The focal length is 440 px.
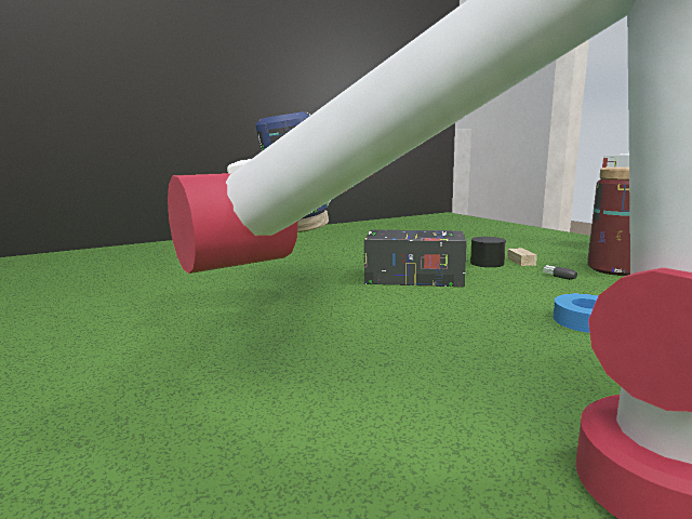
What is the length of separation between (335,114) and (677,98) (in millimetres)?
149

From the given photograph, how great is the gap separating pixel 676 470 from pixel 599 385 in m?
0.142

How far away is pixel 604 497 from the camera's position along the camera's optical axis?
0.676 ft

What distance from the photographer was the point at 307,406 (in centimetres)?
30.6

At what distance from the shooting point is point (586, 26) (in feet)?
0.614

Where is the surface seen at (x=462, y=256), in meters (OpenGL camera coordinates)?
(0.148, 0.004, -0.553)

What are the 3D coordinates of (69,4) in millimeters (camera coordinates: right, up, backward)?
(-480, 443, -768)

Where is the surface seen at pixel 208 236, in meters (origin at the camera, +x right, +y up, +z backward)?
(-0.079, 0.013, -0.250)

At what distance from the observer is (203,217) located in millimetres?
248

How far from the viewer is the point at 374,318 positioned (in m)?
0.464

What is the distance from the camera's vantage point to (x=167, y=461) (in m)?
0.255

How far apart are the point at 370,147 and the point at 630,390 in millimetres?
168

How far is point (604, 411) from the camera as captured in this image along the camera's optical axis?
0.231m

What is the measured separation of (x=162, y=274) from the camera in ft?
2.166

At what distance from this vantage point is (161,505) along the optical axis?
22.3 centimetres
